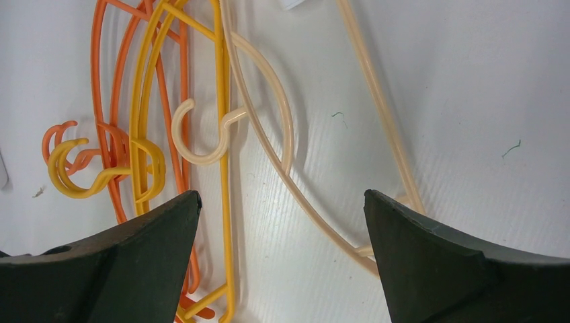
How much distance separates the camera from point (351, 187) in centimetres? Approximately 26cm.
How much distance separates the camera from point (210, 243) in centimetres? Approximately 32cm.
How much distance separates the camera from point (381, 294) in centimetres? Approximately 26cm.
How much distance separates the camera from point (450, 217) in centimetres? Approximately 24cm.
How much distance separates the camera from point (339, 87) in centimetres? Approximately 25cm.
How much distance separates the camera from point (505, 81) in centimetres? Approximately 21cm.
